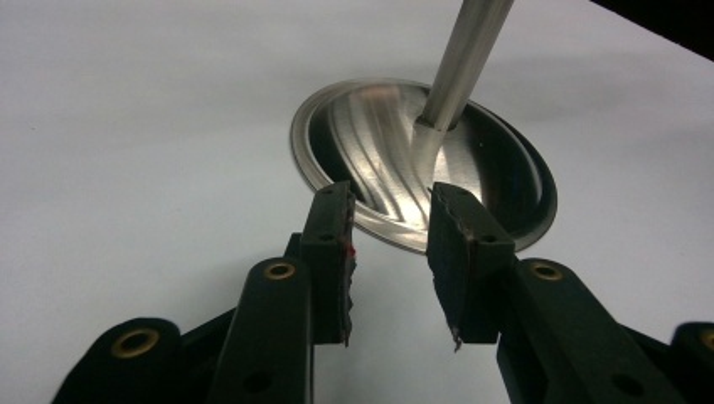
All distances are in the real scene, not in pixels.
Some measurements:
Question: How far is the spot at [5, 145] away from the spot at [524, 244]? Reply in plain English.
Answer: Straight line: 22.7 cm.

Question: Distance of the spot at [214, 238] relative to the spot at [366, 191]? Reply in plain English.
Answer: Somewhere around 6.8 cm.

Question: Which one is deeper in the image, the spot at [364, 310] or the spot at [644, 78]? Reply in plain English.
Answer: The spot at [644, 78] is farther.

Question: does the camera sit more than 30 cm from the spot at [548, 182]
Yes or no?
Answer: No.

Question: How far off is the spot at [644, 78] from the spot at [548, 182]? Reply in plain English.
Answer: I get 27.3 cm.

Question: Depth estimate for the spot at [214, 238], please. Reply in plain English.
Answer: Its depth is about 14.0 cm.

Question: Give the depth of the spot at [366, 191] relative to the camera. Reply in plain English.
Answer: It's 16.9 cm away.

